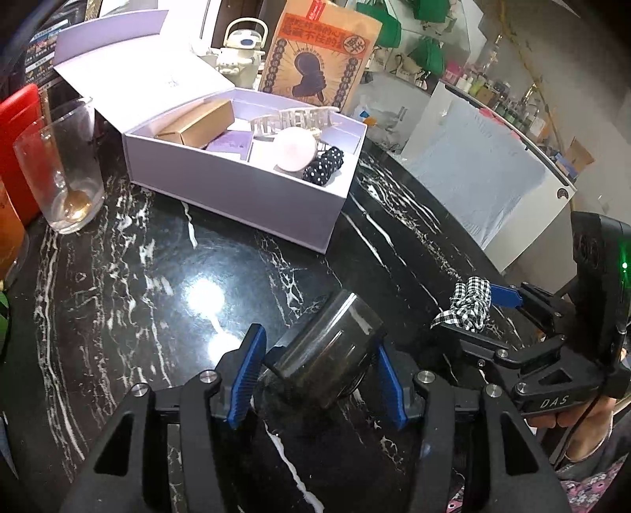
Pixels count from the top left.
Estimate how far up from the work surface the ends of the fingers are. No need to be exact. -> about 1 inch
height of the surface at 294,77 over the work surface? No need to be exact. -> about 4 inches
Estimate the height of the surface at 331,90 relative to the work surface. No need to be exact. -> about 3 inches
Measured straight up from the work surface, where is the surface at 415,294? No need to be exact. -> about 0 inches
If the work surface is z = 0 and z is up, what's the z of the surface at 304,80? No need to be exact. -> about 3 inches
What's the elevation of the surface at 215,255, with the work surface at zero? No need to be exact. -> about 0 inches
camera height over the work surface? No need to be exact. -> about 6 inches
